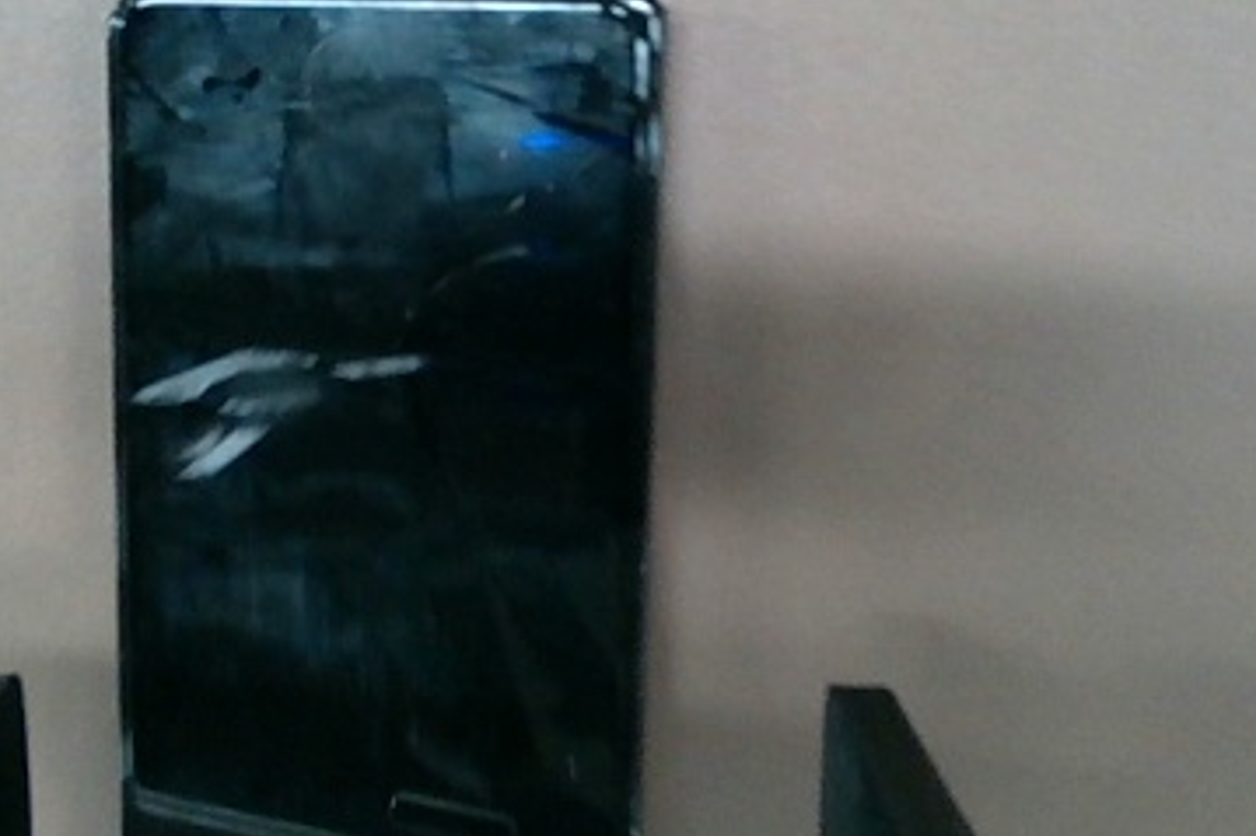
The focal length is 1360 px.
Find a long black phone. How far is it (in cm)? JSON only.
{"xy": [386, 431], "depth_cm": 18.0}
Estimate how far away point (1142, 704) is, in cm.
19.2
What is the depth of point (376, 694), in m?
0.186
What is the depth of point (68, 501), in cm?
19.2
